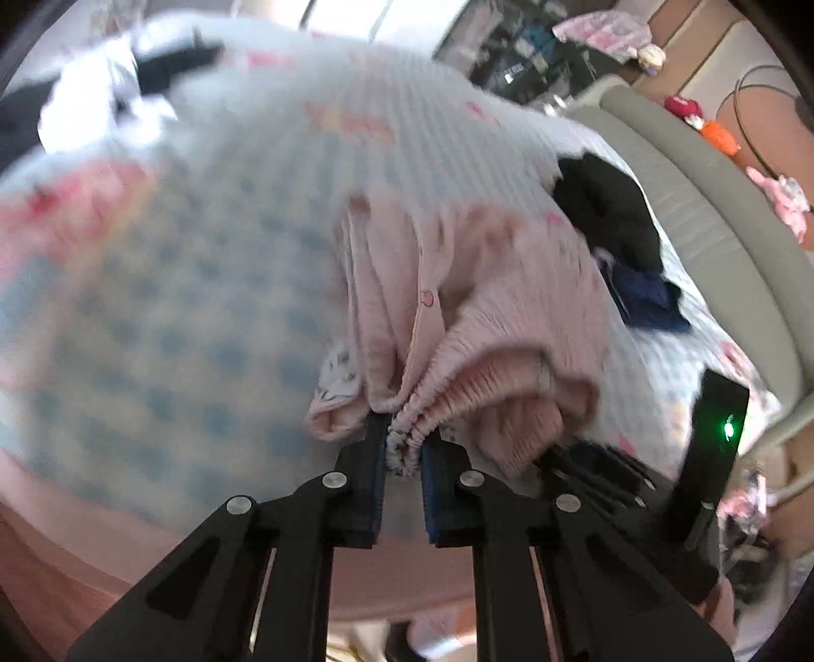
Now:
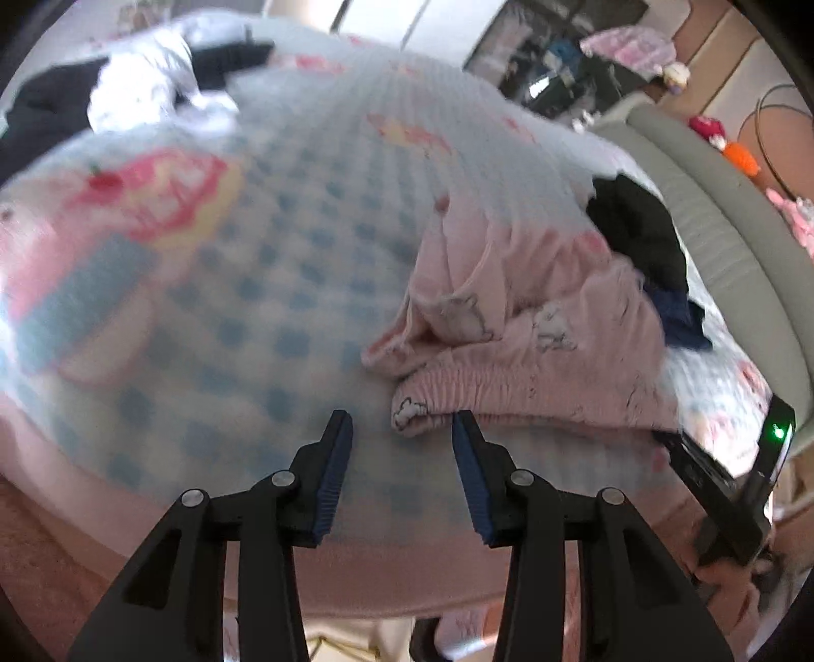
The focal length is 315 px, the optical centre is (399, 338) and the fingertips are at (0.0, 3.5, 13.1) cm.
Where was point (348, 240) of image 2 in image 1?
[252, 235]
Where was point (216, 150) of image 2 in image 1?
[141, 156]
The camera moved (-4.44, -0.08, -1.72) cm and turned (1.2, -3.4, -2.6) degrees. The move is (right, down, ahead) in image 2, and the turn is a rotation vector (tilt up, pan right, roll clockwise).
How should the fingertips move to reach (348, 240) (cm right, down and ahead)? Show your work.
In image 1: (252, 235)
Lens distortion: too large to triangulate
Depth by eye ≈ 19.3 cm
Right of the camera ≈ -3.3 cm
Down from the camera ≈ -6.3 cm
From the fingertips = (right, down, depth) - fingertips = (-3.3, -6.3, 19.3) - (0.0, 3.5, 13.1) = (-3.3, -9.8, 6.2) cm
Is that point where the fingertips would close? no
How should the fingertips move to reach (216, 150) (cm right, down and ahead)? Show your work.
In image 1: (141, 156)
Lens distortion: too large to triangulate
Depth by eye ≈ 18.7 cm
Right of the camera ≈ -14.6 cm
Down from the camera ≈ -15.0 cm
From the fingertips = (right, down, depth) - fingertips = (-14.6, -15.0, 18.7) - (0.0, 3.5, 13.1) = (-14.6, -18.5, 5.6) cm
Is that point where the fingertips would close? no
